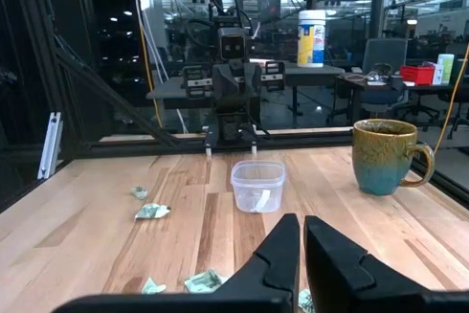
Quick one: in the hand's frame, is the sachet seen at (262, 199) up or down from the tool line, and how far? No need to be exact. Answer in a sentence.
In the gripper's frame, the vertical correction needed to align with the sachet seen at (262, 199) is 143 millimetres down.
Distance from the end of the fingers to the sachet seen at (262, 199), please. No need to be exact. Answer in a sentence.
The distance from the fingertips to the sachet seen at (262, 199) is 355 millimetres.
